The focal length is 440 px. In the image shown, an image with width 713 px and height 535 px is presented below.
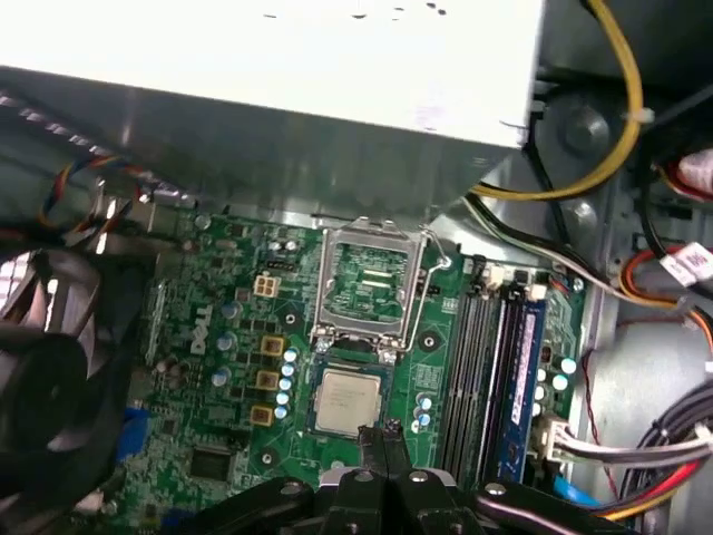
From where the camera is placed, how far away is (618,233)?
9.61 inches

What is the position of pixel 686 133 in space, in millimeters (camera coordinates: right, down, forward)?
(151, -64, 200)

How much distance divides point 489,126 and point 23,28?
10.6cm

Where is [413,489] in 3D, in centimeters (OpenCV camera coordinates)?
(1.3, 4.9, 9.9)

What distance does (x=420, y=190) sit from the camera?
5.85 inches

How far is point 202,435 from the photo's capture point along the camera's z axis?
0.234m

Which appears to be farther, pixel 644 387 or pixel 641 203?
pixel 644 387

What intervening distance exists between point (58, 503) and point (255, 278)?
125 mm

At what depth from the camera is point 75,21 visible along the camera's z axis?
0.097m

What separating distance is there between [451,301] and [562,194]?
77 millimetres

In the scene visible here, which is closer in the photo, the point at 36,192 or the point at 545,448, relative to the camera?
the point at 36,192

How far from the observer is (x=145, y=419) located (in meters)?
0.233

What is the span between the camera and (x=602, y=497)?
24.8cm

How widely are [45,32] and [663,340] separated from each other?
0.303 meters

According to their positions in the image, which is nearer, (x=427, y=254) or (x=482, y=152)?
(x=482, y=152)

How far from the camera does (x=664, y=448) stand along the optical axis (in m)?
0.181

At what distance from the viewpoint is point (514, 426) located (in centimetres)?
21.6

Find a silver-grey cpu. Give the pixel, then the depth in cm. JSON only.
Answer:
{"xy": [347, 401], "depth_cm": 23.0}
